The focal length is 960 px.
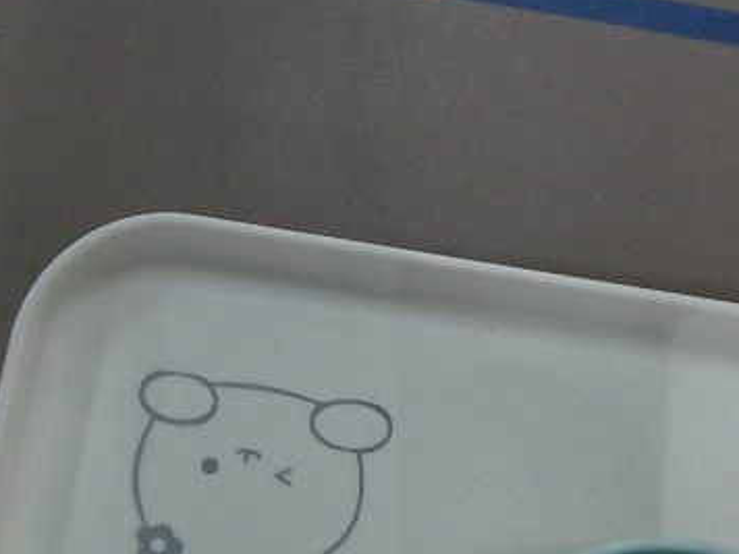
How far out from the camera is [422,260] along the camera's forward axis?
237 millimetres

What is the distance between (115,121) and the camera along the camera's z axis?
240 millimetres

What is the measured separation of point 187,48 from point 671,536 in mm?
169

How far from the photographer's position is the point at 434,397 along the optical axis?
233 mm

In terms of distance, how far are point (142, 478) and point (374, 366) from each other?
0.060 metres

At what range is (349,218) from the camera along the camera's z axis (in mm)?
241

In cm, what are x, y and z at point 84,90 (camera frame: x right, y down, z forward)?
(-7.3, -4.8, 24.0)

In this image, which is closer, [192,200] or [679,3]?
[192,200]

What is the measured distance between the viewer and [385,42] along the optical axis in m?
0.250

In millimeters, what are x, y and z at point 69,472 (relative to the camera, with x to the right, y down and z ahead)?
(-69, 45, 221)

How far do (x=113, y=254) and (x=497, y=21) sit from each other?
4.64 inches

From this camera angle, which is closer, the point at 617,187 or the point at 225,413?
the point at 225,413

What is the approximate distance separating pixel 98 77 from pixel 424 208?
90 millimetres

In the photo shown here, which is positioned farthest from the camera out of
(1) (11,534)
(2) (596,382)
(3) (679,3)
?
(3) (679,3)

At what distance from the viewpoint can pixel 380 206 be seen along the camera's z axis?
243mm

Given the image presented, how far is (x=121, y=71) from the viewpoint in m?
0.242

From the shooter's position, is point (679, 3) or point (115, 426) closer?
point (115, 426)

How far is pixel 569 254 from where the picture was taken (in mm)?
246

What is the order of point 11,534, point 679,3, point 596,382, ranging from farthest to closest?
1. point 679,3
2. point 596,382
3. point 11,534

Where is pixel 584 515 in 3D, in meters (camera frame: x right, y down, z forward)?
(0.050, 0.056, 0.232)

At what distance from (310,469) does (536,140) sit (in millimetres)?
102

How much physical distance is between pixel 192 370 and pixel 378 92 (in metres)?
0.086

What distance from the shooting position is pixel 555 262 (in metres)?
0.245
